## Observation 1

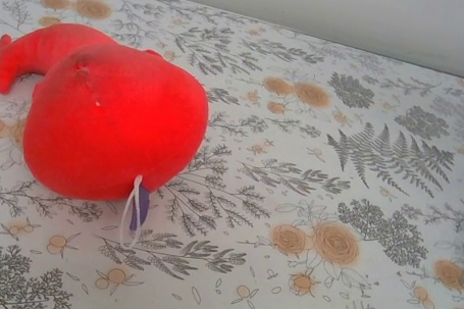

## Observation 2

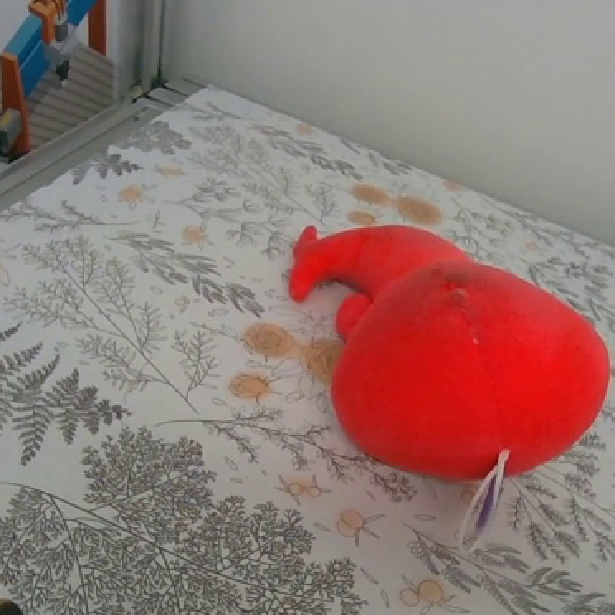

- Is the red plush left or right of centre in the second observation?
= right
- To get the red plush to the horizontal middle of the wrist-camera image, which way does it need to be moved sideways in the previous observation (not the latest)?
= right
